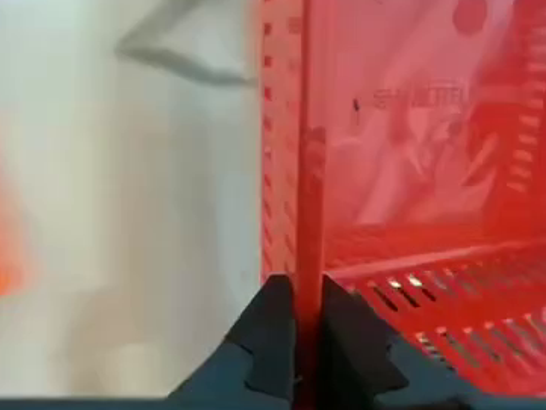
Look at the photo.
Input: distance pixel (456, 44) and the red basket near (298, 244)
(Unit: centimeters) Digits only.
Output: 16.9
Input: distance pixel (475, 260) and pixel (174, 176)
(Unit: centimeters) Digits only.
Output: 30.8
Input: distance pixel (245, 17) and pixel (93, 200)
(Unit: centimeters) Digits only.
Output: 34.7
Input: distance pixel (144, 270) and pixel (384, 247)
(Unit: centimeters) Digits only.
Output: 25.2
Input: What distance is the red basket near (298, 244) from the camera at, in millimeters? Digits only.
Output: 94
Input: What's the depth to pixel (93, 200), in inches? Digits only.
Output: 15.9
